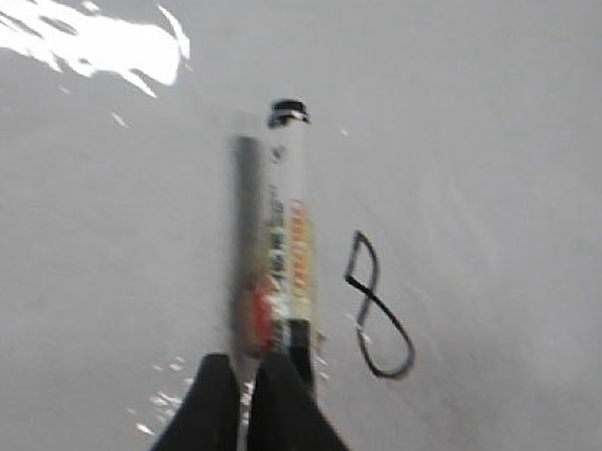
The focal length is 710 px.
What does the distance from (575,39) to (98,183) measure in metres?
0.385

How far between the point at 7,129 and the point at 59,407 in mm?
82

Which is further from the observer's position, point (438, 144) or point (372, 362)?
point (438, 144)

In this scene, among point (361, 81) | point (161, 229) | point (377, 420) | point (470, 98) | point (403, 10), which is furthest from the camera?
point (470, 98)

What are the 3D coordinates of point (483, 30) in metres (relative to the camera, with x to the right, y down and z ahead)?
(0.103, -0.110, 0.408)

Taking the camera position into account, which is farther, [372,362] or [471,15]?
[471,15]

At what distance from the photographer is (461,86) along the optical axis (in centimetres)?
38.1

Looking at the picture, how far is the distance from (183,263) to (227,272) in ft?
0.063

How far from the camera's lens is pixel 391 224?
1.056 ft

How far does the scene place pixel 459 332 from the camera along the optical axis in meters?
0.344

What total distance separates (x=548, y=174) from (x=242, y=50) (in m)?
0.235

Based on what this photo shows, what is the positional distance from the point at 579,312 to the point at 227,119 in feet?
0.873

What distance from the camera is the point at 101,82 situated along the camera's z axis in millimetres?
227

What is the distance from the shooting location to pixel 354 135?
31.3cm

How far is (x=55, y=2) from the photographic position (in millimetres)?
219

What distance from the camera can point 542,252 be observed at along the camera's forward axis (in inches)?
16.21

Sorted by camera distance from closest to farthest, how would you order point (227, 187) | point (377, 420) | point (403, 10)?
point (227, 187) → point (377, 420) → point (403, 10)

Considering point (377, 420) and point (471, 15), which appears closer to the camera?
point (377, 420)

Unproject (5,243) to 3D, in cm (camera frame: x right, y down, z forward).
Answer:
(-8.5, 0.5, 19.9)

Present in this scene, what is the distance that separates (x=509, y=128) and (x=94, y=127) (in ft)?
0.863

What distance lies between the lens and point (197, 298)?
242 mm

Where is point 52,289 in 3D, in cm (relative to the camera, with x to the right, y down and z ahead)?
(-7.4, 1.9, 20.7)

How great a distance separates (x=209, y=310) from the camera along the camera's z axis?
24.5cm
